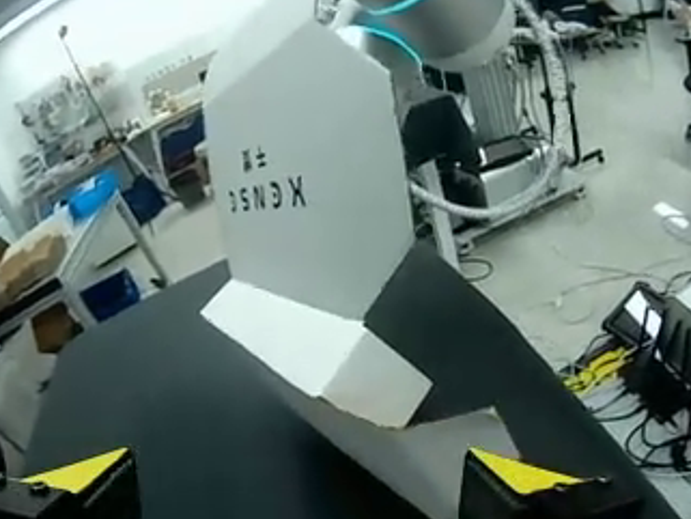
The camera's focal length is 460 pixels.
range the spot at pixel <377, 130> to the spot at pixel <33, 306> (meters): 1.49
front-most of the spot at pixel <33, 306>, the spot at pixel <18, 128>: spot at pixel <33, 306>
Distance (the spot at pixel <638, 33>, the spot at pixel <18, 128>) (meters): 6.88
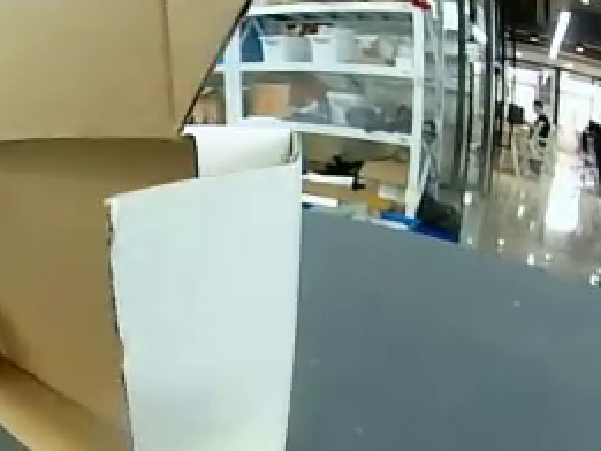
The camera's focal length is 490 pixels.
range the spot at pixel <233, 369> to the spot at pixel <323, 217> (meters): 0.50
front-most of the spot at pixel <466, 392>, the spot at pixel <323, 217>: spot at pixel <466, 392>
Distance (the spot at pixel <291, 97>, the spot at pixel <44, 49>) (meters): 2.92
